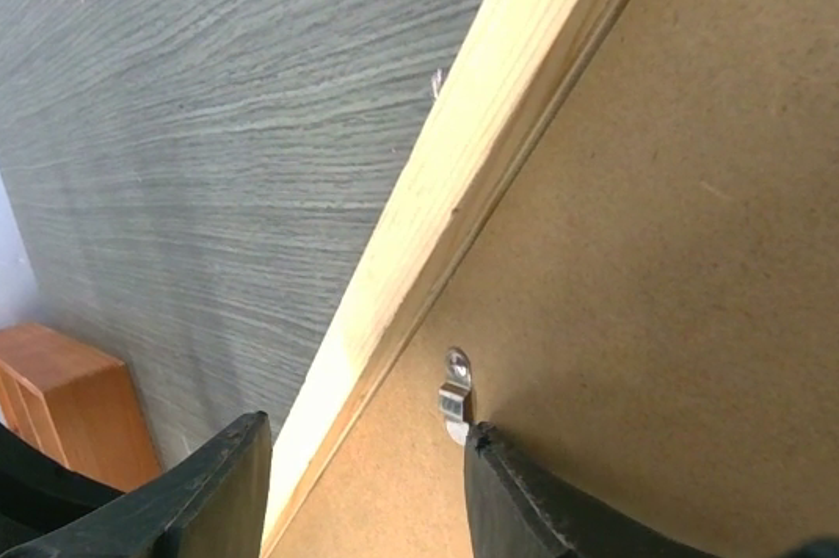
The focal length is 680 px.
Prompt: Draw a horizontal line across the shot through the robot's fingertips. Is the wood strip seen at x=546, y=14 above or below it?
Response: above

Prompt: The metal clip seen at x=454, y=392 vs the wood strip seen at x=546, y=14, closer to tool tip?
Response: metal clip

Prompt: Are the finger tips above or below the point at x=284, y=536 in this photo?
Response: above

